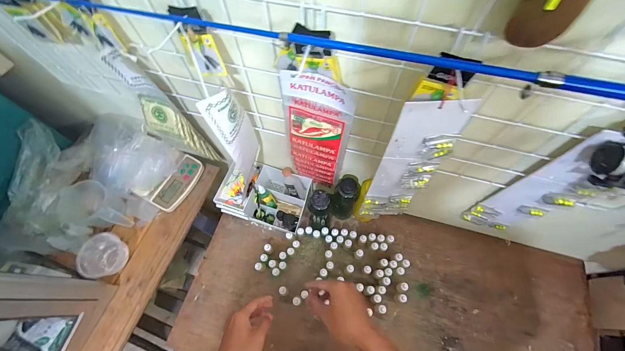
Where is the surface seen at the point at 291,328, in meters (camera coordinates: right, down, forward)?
(-0.052, 0.382, 0.690)

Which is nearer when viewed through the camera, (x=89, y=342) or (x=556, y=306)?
(x=89, y=342)

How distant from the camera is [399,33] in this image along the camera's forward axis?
0.320 meters

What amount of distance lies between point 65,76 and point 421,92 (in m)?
0.732

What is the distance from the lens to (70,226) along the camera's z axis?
660 millimetres

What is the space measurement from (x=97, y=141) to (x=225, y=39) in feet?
1.829

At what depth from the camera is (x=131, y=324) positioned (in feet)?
2.072

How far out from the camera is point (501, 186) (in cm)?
52.1

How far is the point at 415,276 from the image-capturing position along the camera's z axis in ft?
2.385

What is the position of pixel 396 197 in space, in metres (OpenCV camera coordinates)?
(0.181, 0.049, 0.595)

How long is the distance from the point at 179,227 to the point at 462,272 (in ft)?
2.463

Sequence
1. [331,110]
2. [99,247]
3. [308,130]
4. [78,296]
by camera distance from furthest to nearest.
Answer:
[99,247]
[78,296]
[308,130]
[331,110]

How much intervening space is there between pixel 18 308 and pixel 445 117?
82.2 centimetres

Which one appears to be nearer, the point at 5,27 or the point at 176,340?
the point at 5,27

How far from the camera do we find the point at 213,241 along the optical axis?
77.9cm

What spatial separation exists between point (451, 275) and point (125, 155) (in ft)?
2.973

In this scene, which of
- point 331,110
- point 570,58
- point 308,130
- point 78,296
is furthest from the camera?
point 78,296

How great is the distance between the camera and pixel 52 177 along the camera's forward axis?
0.655 meters

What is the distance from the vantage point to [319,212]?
0.653 m

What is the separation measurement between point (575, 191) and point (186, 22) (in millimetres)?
622

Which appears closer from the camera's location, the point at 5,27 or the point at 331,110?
the point at 331,110

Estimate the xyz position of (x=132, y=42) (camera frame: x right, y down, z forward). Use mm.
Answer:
(-293, -216, 448)

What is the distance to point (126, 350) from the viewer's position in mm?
1284
